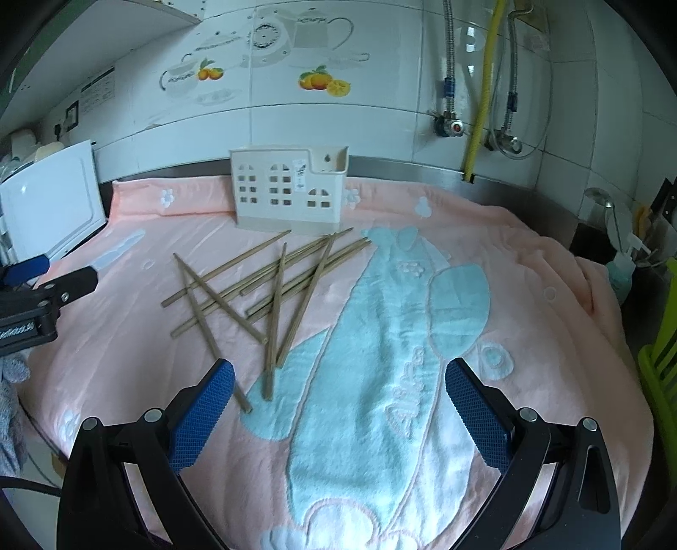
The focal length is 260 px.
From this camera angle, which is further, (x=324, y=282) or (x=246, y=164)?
(x=246, y=164)

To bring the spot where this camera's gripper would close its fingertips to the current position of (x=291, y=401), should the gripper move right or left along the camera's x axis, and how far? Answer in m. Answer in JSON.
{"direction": "left", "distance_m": 0.037}

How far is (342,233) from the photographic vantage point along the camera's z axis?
0.423 meters

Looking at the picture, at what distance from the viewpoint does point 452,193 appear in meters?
0.466

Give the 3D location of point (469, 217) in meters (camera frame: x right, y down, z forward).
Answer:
(0.263, -0.141, 0.461)

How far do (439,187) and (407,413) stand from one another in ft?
1.448

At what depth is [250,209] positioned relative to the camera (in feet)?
1.359

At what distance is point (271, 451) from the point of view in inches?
5.90

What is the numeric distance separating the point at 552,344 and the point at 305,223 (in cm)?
39.5

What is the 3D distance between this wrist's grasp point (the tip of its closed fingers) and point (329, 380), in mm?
85

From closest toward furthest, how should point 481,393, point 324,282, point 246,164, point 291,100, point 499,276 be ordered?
point 481,393, point 324,282, point 499,276, point 246,164, point 291,100

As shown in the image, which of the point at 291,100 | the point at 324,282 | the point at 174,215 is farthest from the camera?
the point at 174,215

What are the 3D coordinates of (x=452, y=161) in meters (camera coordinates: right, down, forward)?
(0.240, -0.264, 0.460)

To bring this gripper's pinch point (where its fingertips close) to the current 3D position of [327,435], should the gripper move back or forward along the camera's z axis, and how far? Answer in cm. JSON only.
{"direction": "forward", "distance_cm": 3.4}

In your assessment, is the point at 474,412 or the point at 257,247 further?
the point at 257,247

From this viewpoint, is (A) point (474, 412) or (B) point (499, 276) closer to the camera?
(A) point (474, 412)

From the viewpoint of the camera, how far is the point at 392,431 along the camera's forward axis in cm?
16.5

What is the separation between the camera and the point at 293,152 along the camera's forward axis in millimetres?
342

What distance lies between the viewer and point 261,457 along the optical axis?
14.5 cm

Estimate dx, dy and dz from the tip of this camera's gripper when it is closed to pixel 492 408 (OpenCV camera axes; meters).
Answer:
(0.048, 0.002, -0.063)

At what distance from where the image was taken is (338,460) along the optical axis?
0.482 feet

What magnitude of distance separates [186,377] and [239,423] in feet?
0.222

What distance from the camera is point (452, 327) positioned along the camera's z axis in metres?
0.257

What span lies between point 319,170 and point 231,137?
0.744ft

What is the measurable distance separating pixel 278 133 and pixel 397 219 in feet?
0.971

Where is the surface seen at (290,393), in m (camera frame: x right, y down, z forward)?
(-0.038, 0.083, 0.192)

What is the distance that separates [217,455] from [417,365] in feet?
0.593
